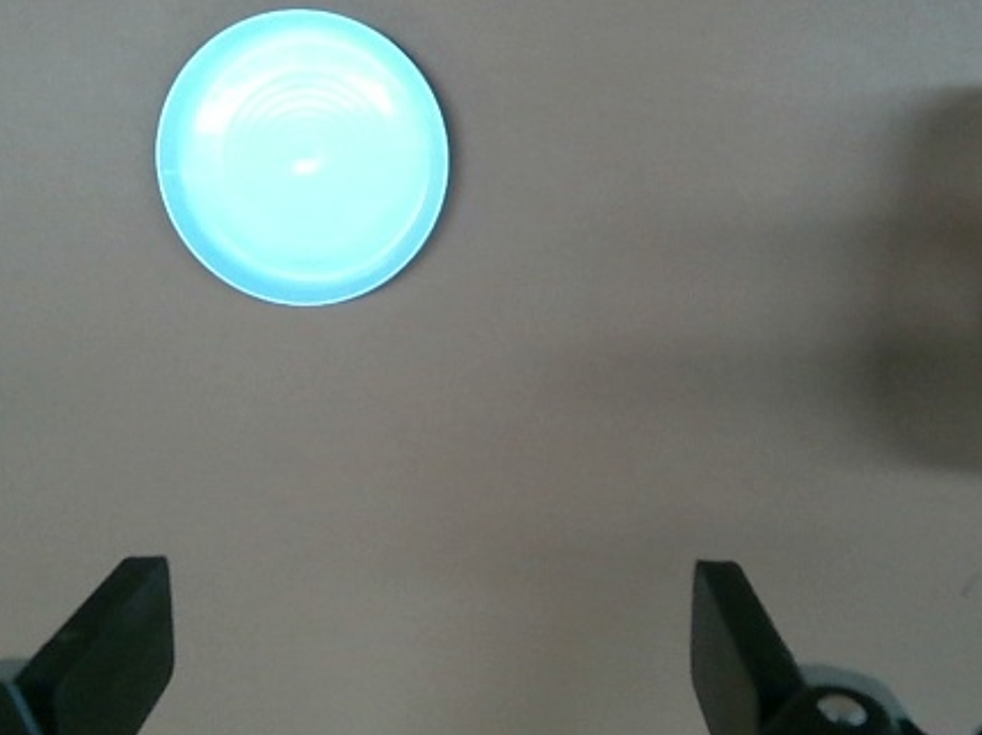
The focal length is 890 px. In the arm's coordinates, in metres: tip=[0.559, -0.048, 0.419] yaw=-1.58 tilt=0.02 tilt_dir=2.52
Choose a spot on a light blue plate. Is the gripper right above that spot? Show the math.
Light blue plate: pixel (300, 142)
Going straight down, the gripper lands at: (480, 302)
Offset right in the image ≈ -0.114 m
Offset up in the image ≈ 0.106 m
Image right, in the arm's axes = (cos(yaw), sin(yaw)) = (cos(-1.58), sin(-1.58)) = (-0.009, -1.000)
Image up, in the arm's axes = (-sin(yaw), cos(yaw)) = (1.000, -0.009)
Move = offset right × image right + offset up × image up = -0.114 × (-0.009, -1.000) + 0.106 × (1.000, -0.009) = (0.107, 0.113) m
Target = tip + move = (0.559, -0.048) + (0.107, 0.113) = (0.666, 0.065) m
Length of the move = √(0.107² + 0.113²) = 0.156 m
Lined up (within 0.02 m)? 0.156 ≥ 0.02, so no
